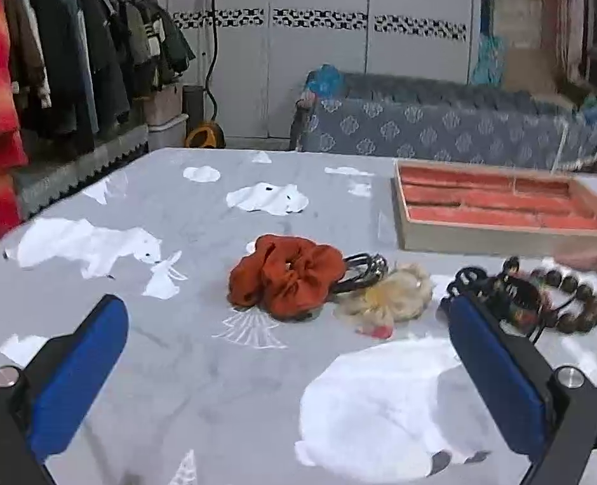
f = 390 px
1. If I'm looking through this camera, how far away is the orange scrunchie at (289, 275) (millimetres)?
313 millimetres
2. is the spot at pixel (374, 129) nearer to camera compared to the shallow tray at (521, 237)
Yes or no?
no
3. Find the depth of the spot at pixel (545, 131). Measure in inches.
61.8 inches
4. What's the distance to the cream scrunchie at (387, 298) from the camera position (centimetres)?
30.9 centimetres
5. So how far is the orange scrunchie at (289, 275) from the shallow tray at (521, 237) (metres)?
0.266 metres
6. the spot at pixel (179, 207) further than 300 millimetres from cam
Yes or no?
yes
